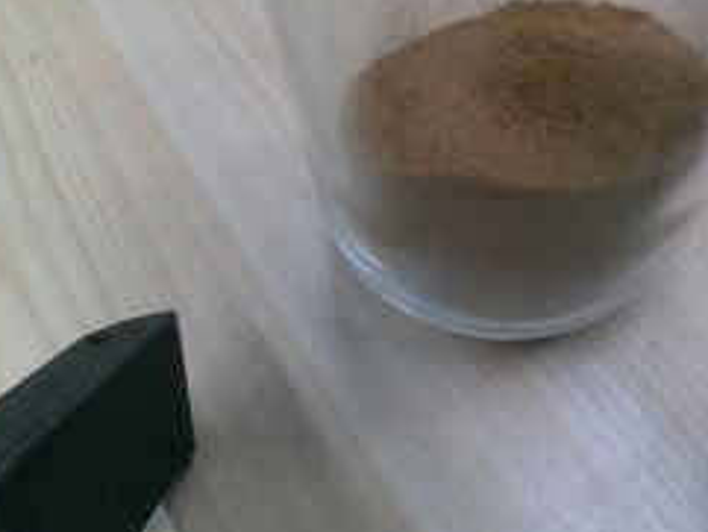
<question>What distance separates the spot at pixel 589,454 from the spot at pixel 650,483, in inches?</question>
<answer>0.5</answer>
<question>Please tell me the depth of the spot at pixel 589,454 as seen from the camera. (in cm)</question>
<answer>11.9</answer>
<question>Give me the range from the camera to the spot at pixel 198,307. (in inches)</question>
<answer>5.8</answer>
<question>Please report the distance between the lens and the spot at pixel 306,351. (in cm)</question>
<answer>13.9</answer>
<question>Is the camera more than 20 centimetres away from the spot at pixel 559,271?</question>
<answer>No</answer>
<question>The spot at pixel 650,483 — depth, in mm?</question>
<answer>114</answer>
